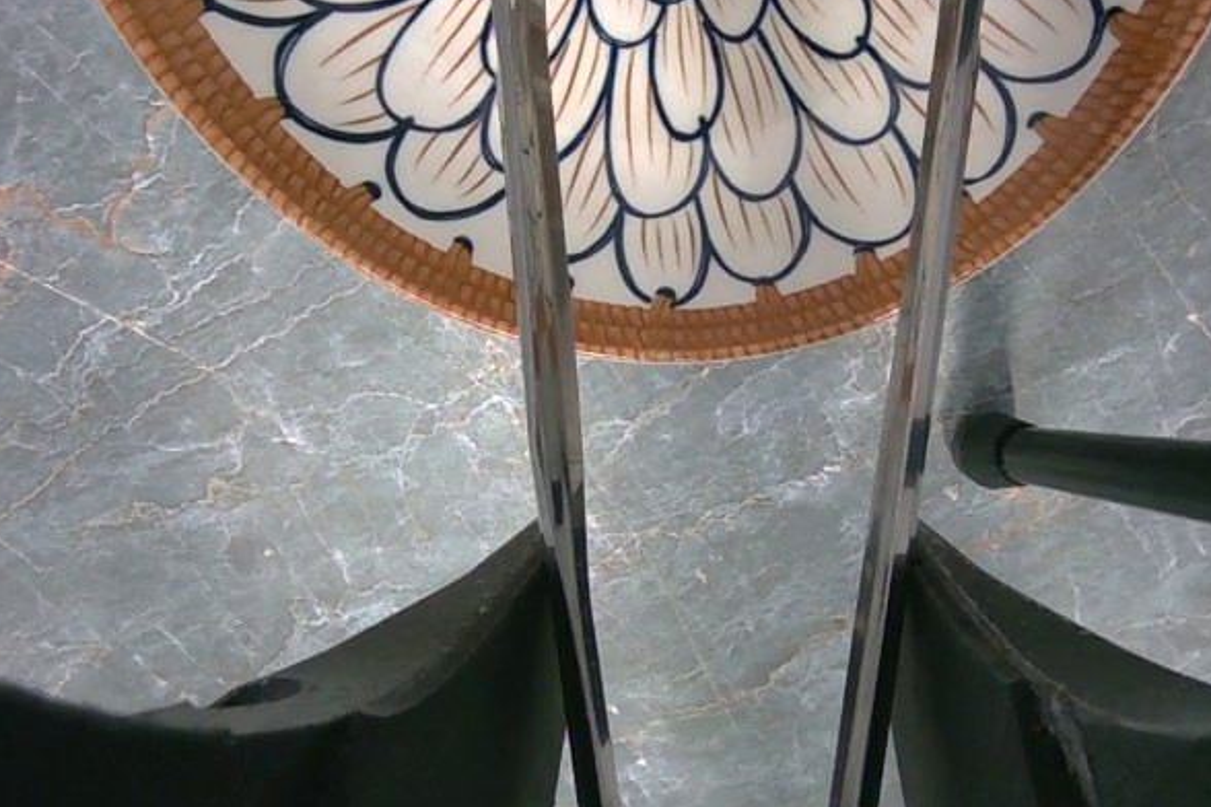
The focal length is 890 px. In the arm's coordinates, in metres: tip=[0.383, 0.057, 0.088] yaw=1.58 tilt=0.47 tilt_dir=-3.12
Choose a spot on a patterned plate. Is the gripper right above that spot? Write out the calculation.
Patterned plate: pixel (738, 31)
Going straight down, the gripper lands at: (731, 357)
Gap right in the picture ≈ 0.002 m
Gap up in the picture ≈ 0.075 m
Picture right, in the arm's axes = (cos(yaw), sin(yaw)) = (cos(1.58), sin(1.58)) = (-0.009, 1.000)
Picture up, in the arm's axes = (-sin(yaw), cos(yaw)) = (-1.000, -0.009)
Move = gap right · picture right + gap up · picture up = 0.002 · (-0.009, 1.000) + 0.075 · (-1.000, -0.009) = (-0.075, 0.001) m
Target = tip + move = (0.383, 0.057) + (-0.075, 0.001) = (0.308, 0.058) m
Distance to move = √((-0.075)² + 0.001²) = 0.075 m
Lined up (within 0.02 m)? 0.075 ≥ 0.02, so no
